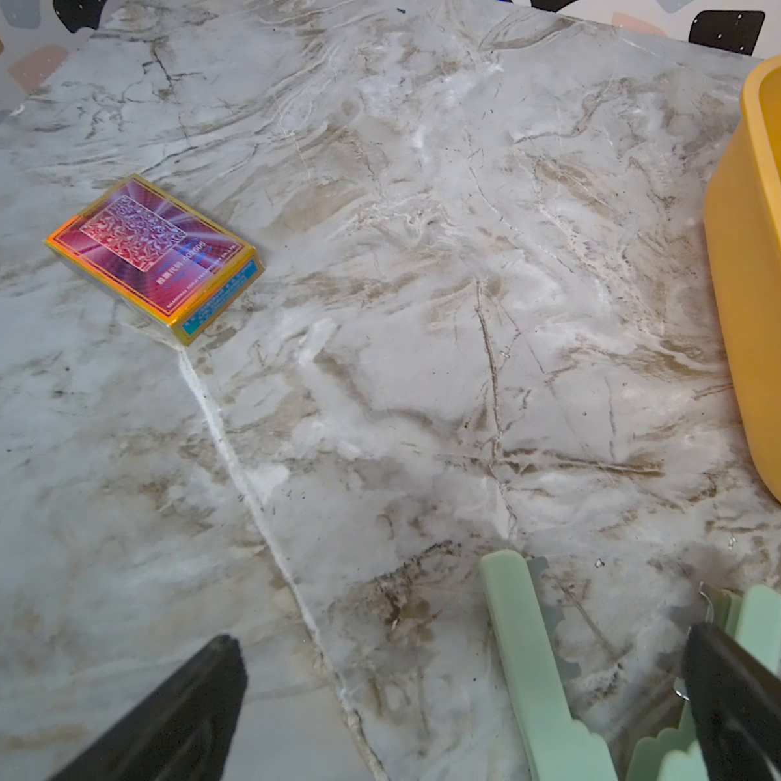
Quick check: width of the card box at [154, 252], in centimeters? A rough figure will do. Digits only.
6
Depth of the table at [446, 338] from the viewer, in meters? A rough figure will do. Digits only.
0.24
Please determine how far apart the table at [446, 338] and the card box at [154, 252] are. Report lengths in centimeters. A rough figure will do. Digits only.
16
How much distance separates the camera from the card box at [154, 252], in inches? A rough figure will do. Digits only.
9
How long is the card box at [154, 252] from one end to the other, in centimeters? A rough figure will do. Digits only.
9
